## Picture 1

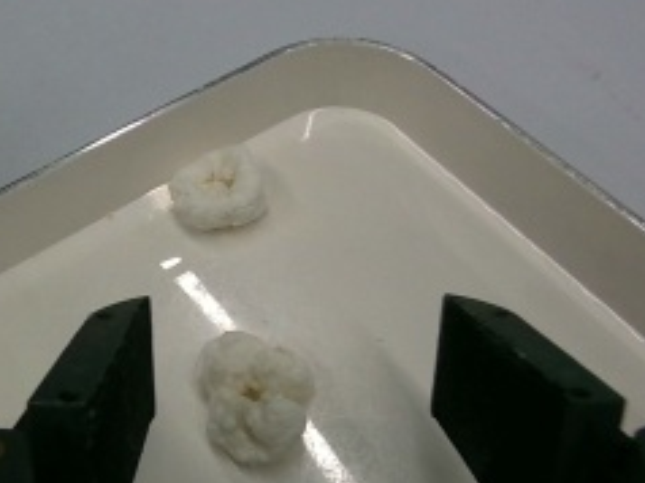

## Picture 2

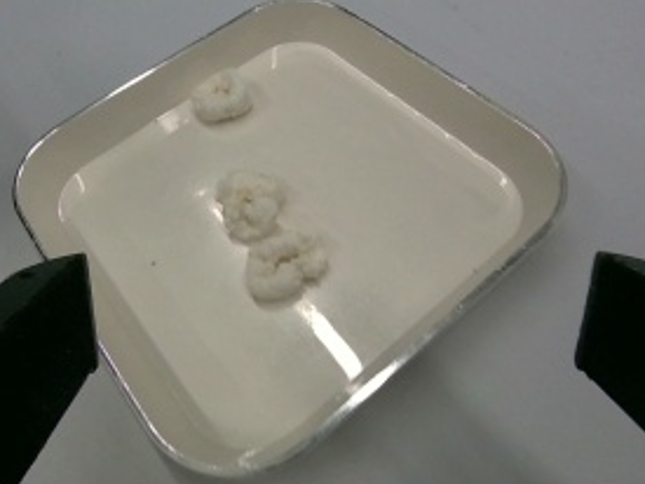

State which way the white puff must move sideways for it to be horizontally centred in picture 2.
right

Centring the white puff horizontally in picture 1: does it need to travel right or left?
right

